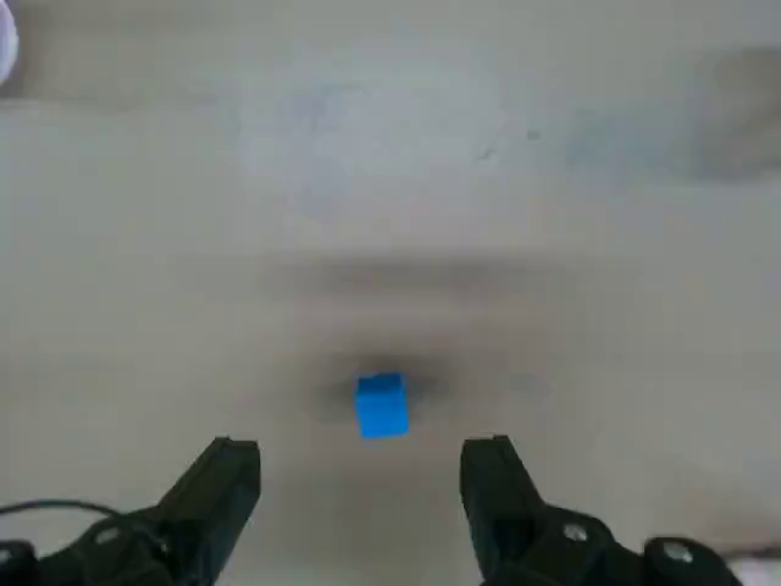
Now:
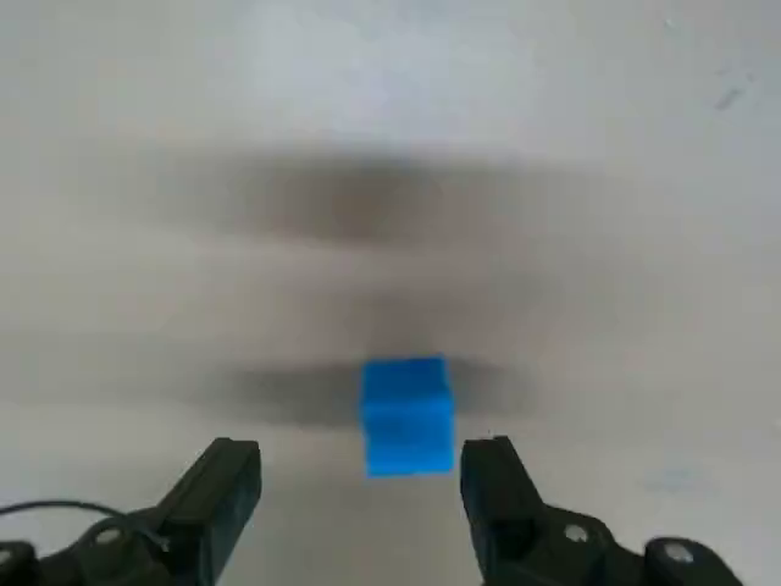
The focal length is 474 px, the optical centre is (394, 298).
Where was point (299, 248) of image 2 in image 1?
[270, 258]
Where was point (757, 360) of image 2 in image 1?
[548, 301]
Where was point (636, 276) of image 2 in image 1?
[460, 256]
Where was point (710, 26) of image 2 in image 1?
[465, 124]
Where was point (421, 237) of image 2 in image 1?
[335, 246]
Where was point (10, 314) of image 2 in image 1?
[116, 310]
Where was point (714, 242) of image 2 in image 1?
[500, 233]
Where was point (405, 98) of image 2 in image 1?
[317, 175]
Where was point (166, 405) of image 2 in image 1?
[201, 360]
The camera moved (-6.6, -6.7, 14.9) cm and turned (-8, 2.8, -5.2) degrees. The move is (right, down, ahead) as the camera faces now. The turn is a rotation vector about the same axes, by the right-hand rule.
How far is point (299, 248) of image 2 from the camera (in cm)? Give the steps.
Same point in image 1: (270, 258)
Lens distortion: small
Corrected for the turn = (270, 258) rotated by (8, -2.8, 5.2) degrees = (249, 176)
Disparity in y = 176 − 248 = -72 px
Pixels from centre = 176 − 298 = -122 px
Depth = (focal length × move down − pixels from centre × move ahead) / disparity = (474 × (-6.7) − (-122) × 14.9) / (-72) = (-3175.8 − (-1817.8)) / (-72) = -1358 / (-72) = 18.9 cm
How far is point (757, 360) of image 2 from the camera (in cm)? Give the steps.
Same point in image 1: (548, 301)
Lens distortion: small
Corrected for the turn = (548, 301) rotated by (8, -2.8, 5.2) degrees = (526, 248)
Disparity in x = 526 − 757 = -231 px
Pixels from centre = 526 − 394 = 132 px
Depth = (focal length × move right − pixels from centre × move ahead) / disparity = (474 × (-6.6) − 132 × 14.9) / (-231) = (-3128.4 − 1966.8) / (-231) = -5095.2 / (-231) = 22.1 cm
